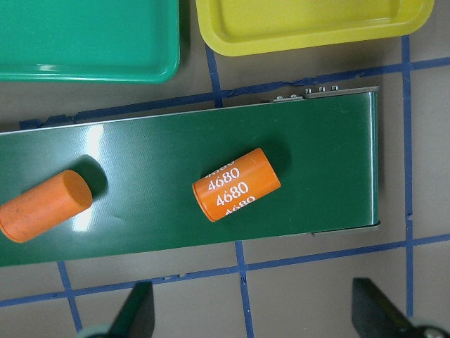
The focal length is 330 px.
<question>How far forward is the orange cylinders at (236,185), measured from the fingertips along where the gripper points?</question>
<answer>6.8 inches</answer>
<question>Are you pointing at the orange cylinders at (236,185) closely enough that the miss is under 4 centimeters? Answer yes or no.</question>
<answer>yes</answer>
